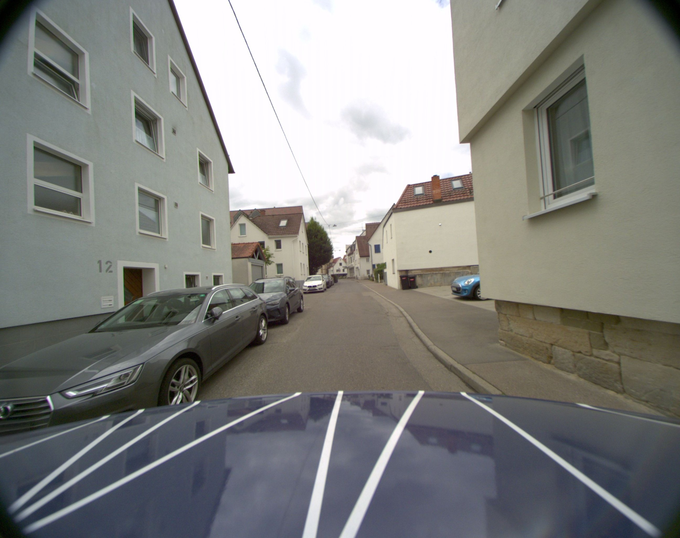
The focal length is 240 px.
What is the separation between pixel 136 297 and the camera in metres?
7.31

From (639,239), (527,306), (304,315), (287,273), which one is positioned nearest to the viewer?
(639,239)

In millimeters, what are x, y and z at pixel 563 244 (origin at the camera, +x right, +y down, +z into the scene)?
(2515, -303, 2703)

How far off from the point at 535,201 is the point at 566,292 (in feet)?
4.12

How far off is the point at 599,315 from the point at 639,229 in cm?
87

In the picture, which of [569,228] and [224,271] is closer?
[569,228]

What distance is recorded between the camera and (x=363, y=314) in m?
9.56

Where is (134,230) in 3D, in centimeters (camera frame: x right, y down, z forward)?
(-598, -119, 689)

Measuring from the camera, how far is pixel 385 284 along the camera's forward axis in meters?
25.6

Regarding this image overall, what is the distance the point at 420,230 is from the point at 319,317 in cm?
1095

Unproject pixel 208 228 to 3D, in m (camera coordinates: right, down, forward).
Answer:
(-5.90, -1.89, 10.61)

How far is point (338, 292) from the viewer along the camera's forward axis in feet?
66.5

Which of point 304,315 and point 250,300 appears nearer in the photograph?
point 250,300

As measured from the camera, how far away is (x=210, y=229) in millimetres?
11097

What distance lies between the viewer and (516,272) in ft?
11.3

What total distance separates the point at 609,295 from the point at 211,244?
12.4m

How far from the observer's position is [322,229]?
3845cm

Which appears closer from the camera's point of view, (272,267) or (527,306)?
(527,306)

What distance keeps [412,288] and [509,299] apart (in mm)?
12817

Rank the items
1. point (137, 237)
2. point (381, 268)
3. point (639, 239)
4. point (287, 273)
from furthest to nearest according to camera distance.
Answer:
point (381, 268) → point (287, 273) → point (137, 237) → point (639, 239)

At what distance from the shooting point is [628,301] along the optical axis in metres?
2.11

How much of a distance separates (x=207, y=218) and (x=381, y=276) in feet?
79.1

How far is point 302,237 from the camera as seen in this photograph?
88.9ft
